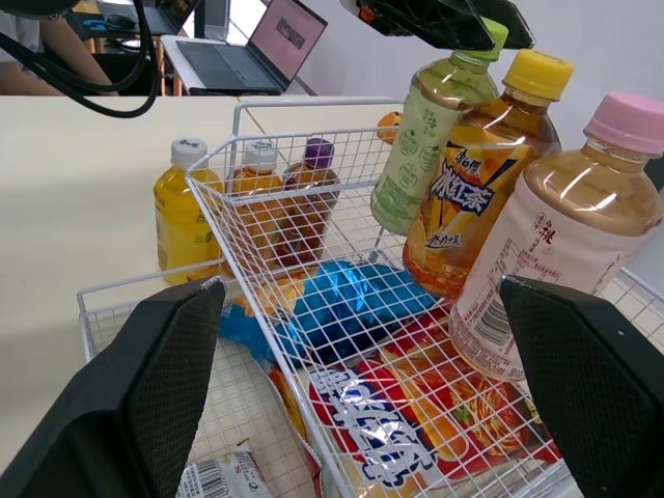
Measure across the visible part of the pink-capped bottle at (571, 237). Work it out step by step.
Physical size ≈ 5.9 cm
Edge pixels: (515, 188), (615, 275)
Apparent size = √((615 − 515)² + (275 − 188)²) = 133 px
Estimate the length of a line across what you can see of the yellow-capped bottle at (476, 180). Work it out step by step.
Physical size ≈ 15.0 cm
Edge pixels: (411, 274), (561, 59)
Apparent size = √((561 − 411)² + (274 − 59)²) = 262 px
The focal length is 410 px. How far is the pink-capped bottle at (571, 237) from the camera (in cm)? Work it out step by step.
Distance = focal length × physical size / apparent size = 410 × 5.9 / 133 = 18.2 cm
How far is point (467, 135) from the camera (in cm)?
22.4
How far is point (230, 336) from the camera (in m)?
0.343
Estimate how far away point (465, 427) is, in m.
0.264
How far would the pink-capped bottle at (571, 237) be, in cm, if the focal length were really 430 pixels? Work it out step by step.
Distance = focal length × physical size / apparent size = 430 × 5.9 / 133 = 19.1 cm
